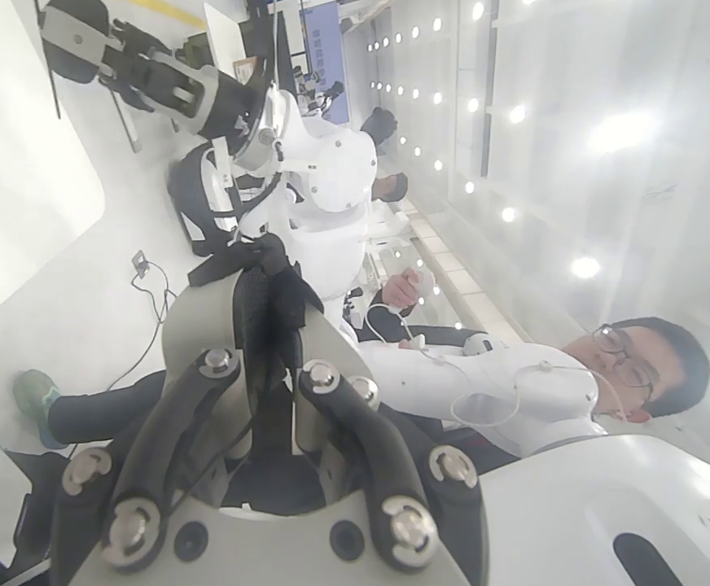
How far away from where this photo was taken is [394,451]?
7.6 centimetres

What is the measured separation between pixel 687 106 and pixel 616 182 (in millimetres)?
832

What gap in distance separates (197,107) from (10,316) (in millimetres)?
1195

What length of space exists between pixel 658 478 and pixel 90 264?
1.697 metres

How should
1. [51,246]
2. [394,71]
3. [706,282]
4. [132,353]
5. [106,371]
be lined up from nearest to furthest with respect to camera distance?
[51,246], [106,371], [132,353], [706,282], [394,71]

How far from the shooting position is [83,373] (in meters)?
1.218

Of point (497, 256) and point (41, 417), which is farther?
point (497, 256)

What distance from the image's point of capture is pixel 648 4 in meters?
3.952

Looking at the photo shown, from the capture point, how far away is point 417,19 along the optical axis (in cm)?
639.5

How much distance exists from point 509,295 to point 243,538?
6.298m

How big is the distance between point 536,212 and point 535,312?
1390 millimetres

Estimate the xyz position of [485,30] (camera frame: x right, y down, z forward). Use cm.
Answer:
(173.8, -372.2, 552.1)

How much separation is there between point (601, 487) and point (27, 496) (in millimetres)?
944

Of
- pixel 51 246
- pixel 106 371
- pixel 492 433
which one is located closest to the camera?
pixel 51 246

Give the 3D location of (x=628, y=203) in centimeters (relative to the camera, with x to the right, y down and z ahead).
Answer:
(278.3, -97.4, 453.8)

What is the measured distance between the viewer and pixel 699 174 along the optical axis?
13.120 ft

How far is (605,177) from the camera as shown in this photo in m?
4.659

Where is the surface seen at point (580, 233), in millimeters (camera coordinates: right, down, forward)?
(2604, -747, 5074)

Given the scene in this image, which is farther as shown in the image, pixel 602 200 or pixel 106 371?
pixel 602 200

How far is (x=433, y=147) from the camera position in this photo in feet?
22.638

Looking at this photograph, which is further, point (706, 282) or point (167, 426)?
point (706, 282)

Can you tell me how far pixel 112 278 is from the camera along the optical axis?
147.2 centimetres

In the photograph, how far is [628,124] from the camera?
434.1 centimetres
